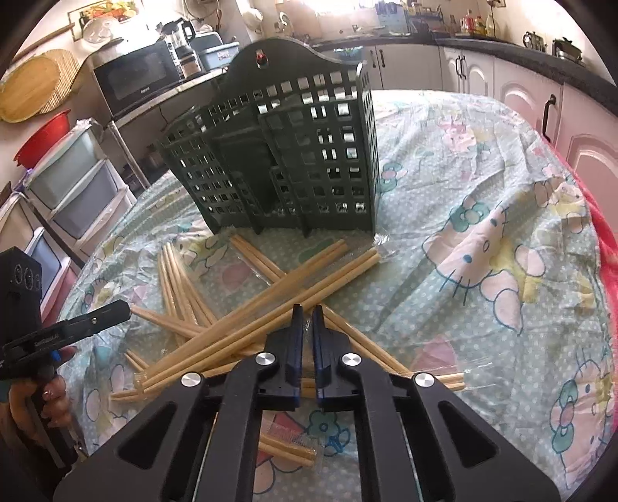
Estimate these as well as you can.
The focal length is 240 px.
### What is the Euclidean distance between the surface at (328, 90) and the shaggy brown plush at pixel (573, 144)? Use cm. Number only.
Can't see any shaggy brown plush.

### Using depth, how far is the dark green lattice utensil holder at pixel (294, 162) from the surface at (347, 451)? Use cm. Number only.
17.6

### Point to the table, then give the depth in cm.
(483, 239), 13.9 cm

